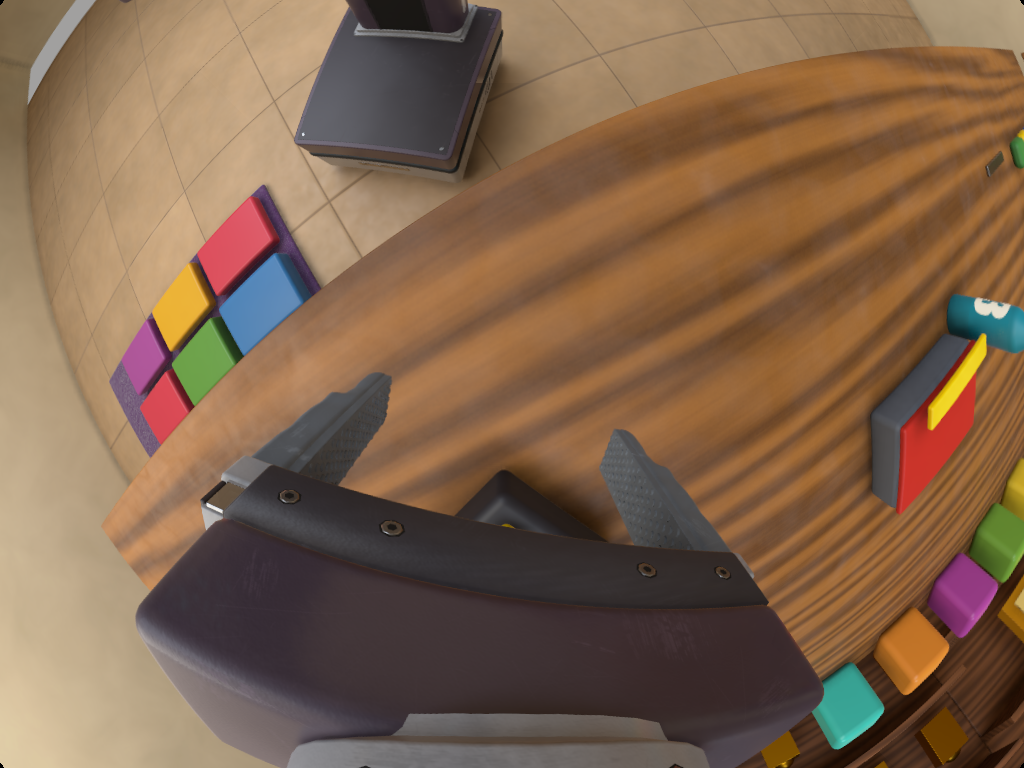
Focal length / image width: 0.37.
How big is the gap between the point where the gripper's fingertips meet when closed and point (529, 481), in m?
0.122

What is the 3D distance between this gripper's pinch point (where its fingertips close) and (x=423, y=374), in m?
0.103

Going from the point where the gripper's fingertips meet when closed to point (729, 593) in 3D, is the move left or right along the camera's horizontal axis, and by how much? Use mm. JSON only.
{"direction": "right", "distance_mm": 52}

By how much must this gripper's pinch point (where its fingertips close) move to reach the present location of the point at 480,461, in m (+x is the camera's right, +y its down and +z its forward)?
(-0.018, 0.038, 0.101)

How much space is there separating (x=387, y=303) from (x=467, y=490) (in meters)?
0.154

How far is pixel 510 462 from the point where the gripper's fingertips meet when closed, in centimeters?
10.9

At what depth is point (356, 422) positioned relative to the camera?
0.130m

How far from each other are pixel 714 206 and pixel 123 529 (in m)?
0.784

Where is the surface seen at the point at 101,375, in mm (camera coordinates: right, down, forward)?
(-1873, -39, 1026)

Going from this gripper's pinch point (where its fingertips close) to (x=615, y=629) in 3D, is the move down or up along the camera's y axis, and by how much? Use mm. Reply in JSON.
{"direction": "down", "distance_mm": 19}

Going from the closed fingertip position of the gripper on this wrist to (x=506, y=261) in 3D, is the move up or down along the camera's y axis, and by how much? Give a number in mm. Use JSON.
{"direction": "up", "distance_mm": 101}

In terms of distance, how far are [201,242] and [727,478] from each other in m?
1.484

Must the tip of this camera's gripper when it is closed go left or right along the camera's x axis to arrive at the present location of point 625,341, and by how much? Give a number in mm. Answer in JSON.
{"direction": "right", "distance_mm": 86}

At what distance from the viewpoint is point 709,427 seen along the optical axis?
28.3 cm

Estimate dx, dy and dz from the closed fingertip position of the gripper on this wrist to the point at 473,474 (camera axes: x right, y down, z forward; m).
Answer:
(-0.024, 0.049, 0.104)

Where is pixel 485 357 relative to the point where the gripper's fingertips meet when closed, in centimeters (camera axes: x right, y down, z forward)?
(-1.2, -3.8, 7.9)

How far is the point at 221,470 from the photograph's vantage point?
286mm

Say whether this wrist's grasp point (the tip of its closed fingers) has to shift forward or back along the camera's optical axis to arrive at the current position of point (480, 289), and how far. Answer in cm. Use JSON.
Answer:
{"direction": "forward", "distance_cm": 6.6}

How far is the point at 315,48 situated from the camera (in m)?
0.766

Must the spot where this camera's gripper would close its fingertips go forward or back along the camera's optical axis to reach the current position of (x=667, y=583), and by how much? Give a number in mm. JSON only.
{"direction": "back", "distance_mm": 120}
